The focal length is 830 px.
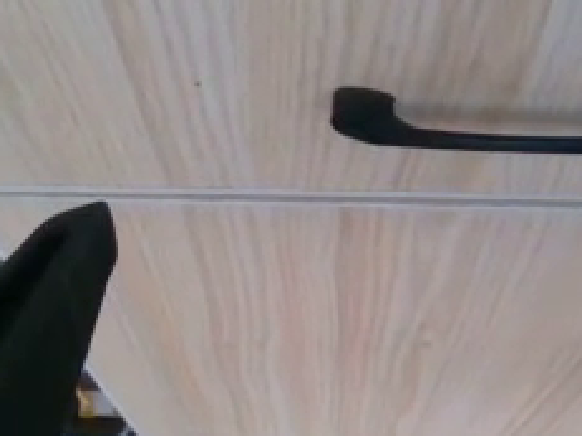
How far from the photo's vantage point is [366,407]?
58.0cm

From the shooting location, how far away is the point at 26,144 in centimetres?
32.0

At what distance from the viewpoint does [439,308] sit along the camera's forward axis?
435 millimetres

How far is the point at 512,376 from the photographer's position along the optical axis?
0.524 metres

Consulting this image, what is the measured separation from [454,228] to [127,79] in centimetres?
15.5

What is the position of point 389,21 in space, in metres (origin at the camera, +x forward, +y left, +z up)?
(0.253, -0.030, 0.059)

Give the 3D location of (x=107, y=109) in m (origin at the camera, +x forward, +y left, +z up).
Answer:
(0.299, 0.062, 0.037)

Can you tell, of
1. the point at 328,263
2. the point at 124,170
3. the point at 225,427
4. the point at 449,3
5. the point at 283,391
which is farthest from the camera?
the point at 225,427

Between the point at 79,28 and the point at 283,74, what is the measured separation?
63 millimetres

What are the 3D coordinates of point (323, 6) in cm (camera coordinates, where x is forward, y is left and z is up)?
(24.9, -1.0, 6.1)

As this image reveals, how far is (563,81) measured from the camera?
0.275 m

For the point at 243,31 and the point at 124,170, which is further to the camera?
the point at 124,170

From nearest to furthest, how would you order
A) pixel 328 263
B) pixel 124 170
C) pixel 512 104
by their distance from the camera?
1. pixel 512 104
2. pixel 124 170
3. pixel 328 263

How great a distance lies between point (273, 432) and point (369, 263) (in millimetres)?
288

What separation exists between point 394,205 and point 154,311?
0.162 metres

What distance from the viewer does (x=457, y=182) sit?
0.331 meters

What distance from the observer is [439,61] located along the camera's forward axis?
0.881 ft

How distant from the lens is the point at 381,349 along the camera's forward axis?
19.21 inches

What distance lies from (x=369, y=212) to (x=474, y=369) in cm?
20.2

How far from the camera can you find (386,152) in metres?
0.314

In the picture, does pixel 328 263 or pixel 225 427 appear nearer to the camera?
pixel 328 263

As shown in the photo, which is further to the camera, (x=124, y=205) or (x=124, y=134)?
(x=124, y=205)

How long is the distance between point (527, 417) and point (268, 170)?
363 millimetres
